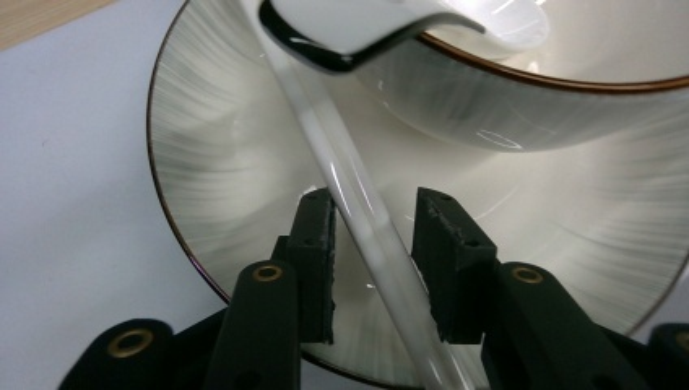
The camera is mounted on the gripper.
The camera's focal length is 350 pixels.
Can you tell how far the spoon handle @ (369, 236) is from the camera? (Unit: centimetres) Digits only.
9.0
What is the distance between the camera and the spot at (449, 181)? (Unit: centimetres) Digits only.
13.2
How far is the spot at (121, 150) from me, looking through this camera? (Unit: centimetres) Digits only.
14.0
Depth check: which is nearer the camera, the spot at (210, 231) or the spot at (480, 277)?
spot at (480, 277)
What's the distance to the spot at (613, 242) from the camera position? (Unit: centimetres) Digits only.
11.4
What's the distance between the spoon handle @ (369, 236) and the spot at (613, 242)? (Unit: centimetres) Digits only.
8.5
